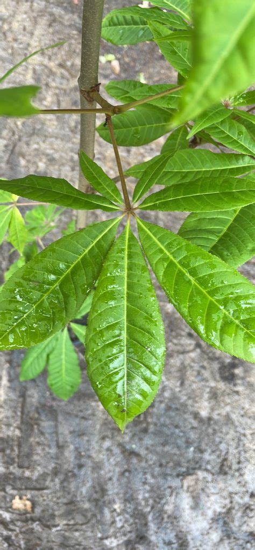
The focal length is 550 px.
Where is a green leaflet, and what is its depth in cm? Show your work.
Position in the image: (125, 334)
Edges: (123, 428), (128, 224)
Size in the image = √((128 − 123)² + (428 − 224)²) = 204 px
True size ≈ 13.9 cm
Depth = focal length × true size / size in the image = 550 × 13.9 / 204 = 37.5 cm
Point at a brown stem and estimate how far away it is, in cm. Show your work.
Position in the image: (118, 163)
Edges: (107, 115), (129, 210)
Size in the image = √((129 − 107)² + (210 − 115)²) = 98 px
True size ≈ 7.3 cm
Depth = focal length × true size / size in the image = 550 × 7.3 / 98 = 41.0 cm
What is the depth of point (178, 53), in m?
0.440
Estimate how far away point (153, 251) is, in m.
0.391
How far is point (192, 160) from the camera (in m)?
0.430
